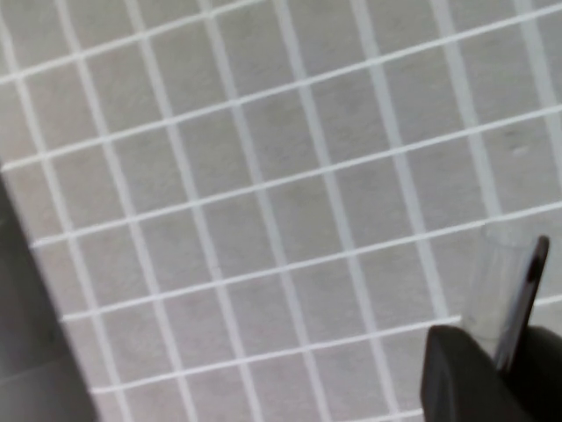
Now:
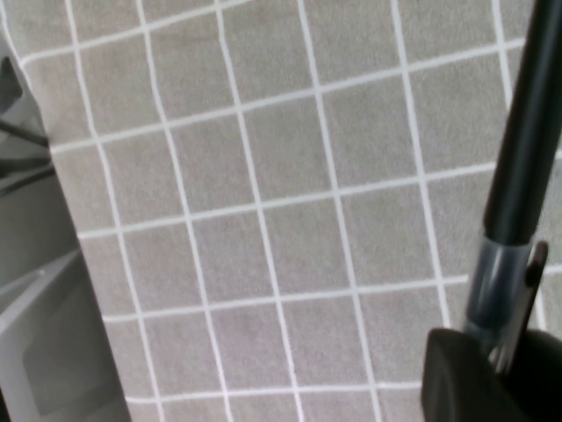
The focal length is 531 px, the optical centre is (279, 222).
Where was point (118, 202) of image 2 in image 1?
[42, 129]
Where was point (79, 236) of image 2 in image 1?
[5, 166]
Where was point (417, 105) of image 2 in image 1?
[296, 19]
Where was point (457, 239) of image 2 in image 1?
[338, 130]
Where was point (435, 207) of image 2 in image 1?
[319, 105]
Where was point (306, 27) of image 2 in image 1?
out of view
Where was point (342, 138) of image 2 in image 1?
[237, 52]
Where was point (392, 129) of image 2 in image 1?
[278, 42]
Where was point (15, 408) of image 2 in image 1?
out of view
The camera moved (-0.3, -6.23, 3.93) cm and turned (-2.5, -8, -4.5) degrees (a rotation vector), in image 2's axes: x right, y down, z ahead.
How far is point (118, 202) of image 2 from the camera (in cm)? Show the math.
In image 1: (42, 129)
Lens distortion: small
Corrected for the turn = (42, 129) rotated by (2.5, 8, 4.5) degrees = (133, 95)
Parallax in y = 95 − 202 = -107 px
Pixels from centre = 95 − 222 = -127 px
Depth = (focal length × move down − pixels from centre × move ahead) / parallax = (531 × (-6.23) − (-127) × 3.93) / (-107) = (-3308.13 − (-499.11)) / (-107) = -2809.02 / (-107) = 26.3 cm
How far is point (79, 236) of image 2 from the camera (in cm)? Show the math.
In image 1: (5, 166)
Lens distortion: small
Corrected for the turn = (5, 166) rotated by (2.5, 8, 4.5) degrees = (97, 129)
Parallax in y = 129 − 236 = -107 px
Pixels from centre = 129 − 222 = -93 px
Depth = (focal length × move down − pixels from centre × move ahead) / parallax = (531 × (-6.23) − (-93) × 3.93) / (-107) = (-3308.13 − (-365.49)) / (-107) = -2942.64 / (-107) = 27.5 cm
